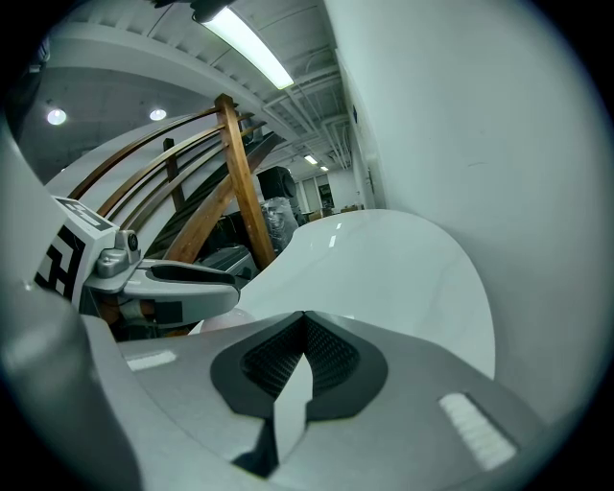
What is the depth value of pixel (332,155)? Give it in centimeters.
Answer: 313.9 centimeters
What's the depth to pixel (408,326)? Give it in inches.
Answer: 5.3 inches
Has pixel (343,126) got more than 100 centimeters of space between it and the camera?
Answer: yes
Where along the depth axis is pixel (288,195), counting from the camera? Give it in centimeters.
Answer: 252.0 centimeters
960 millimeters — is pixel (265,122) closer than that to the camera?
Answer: no
